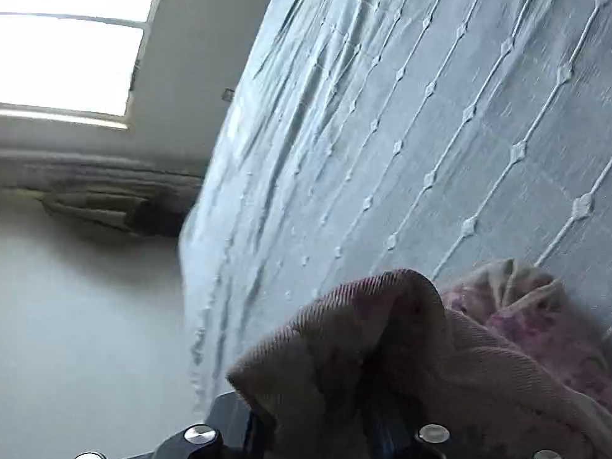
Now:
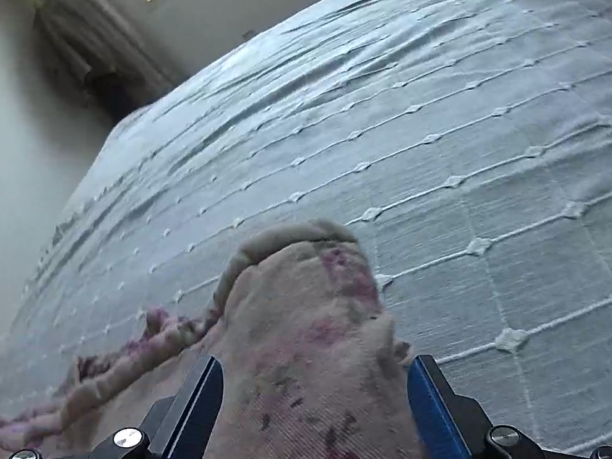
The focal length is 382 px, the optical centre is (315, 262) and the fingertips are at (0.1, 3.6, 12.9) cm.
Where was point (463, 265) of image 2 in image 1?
[516, 174]
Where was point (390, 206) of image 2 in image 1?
[438, 164]
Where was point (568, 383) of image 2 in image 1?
out of view
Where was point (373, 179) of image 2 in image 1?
[412, 151]
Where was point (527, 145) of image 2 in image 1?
[499, 45]
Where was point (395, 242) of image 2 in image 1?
[459, 190]
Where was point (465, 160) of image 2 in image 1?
[465, 90]
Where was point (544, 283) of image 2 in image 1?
[579, 148]
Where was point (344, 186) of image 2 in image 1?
[396, 171]
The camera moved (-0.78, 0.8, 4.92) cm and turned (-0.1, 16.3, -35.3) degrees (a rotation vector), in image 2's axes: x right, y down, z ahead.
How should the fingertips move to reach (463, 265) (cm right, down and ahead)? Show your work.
Match in image 1: (516, 174)
Lens distortion: too large to triangulate
Depth ~ 23.3 cm
Right of the camera ~ 9.5 cm
Down from the camera ~ 0.2 cm
Offset = (right, down, depth) - fingertips = (9.5, 0.2, 23.3) - (0.1, 3.6, 12.9) = (9.4, -3.4, 10.4) cm
Between the fingers? no
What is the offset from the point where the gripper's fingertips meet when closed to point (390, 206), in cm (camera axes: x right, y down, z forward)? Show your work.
Match in image 1: (438, 164)
Lens distortion: too large to triangulate
Depth ~ 30.2 cm
Right of the camera = (x - centre x) * depth / focal length = (390 - 315) * 30.2 / 382 = 5.9 cm
Down from the camera = (y - centre y) * depth / focal length = (206 - 262) * 30.2 / 382 = -4.4 cm
Offset = (right, down, depth) - fingertips = (5.9, -4.4, 30.2) - (0.1, 3.6, 12.9) = (5.8, -8.0, 17.3) cm
Between the fingers? no
